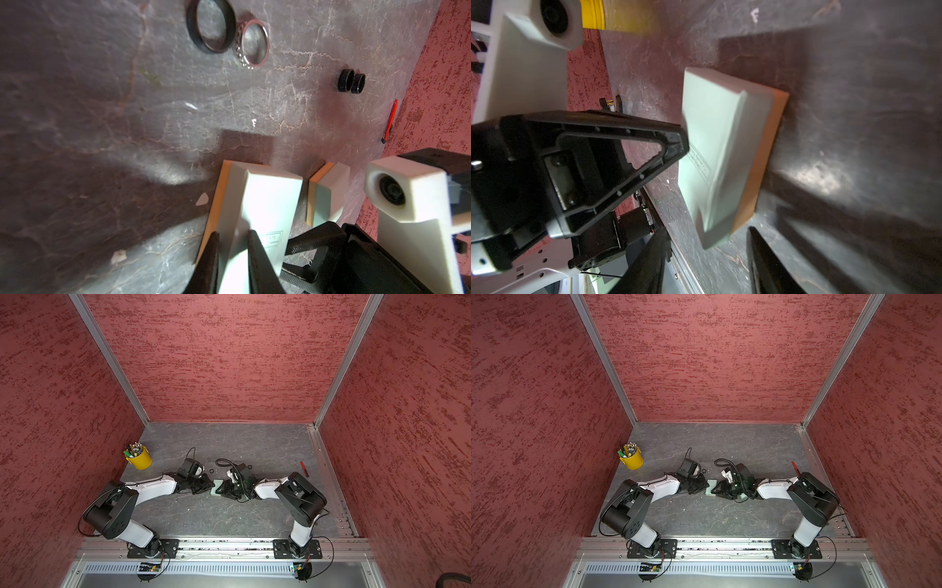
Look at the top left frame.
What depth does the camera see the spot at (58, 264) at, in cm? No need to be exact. About 7 cm.
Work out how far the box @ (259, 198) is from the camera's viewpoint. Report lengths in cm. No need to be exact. About 9 cm.
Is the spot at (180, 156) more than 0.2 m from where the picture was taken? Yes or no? No.
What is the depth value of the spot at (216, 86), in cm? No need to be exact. About 9 cm.
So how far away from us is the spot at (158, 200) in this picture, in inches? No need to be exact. About 3 in.
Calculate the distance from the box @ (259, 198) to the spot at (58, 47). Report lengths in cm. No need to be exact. About 10 cm.
